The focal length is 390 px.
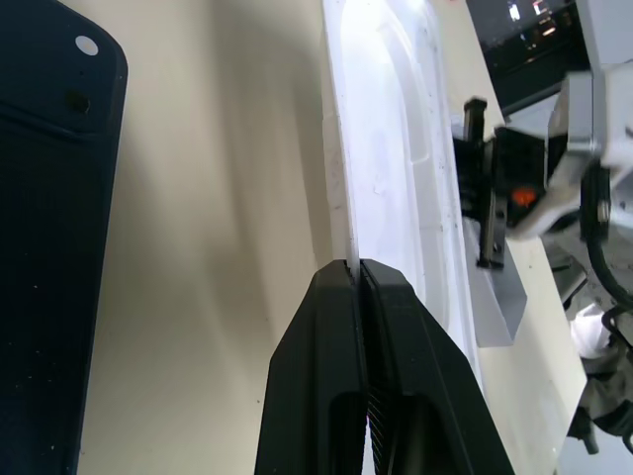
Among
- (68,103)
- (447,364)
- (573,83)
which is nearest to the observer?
(447,364)

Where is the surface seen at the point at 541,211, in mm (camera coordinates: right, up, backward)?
(121, 15, -208)

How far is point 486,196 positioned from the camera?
21.4cm

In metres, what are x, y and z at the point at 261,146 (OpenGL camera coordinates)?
(-0.028, 0.047, -0.199)

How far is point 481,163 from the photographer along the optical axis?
224 mm

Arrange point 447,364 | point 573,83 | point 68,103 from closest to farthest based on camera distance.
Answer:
point 447,364 < point 68,103 < point 573,83

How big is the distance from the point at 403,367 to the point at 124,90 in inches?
5.07

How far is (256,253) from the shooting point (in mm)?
178

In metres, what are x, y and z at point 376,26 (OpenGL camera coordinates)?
(0.027, 0.096, -0.174)

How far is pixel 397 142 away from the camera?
0.565 ft

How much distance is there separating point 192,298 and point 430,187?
0.358 feet

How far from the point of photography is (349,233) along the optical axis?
9.4 centimetres

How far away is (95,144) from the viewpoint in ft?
0.395

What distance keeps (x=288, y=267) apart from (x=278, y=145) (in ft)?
0.219

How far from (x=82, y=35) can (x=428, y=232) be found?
0.147m

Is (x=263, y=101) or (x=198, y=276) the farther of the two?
(x=263, y=101)

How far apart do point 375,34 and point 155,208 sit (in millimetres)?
123

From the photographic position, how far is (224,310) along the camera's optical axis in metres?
0.156

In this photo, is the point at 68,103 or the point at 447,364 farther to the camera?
the point at 68,103

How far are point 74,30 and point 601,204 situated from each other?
0.216 m

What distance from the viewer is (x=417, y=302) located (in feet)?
0.245

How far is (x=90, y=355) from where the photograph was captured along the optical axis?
0.344ft
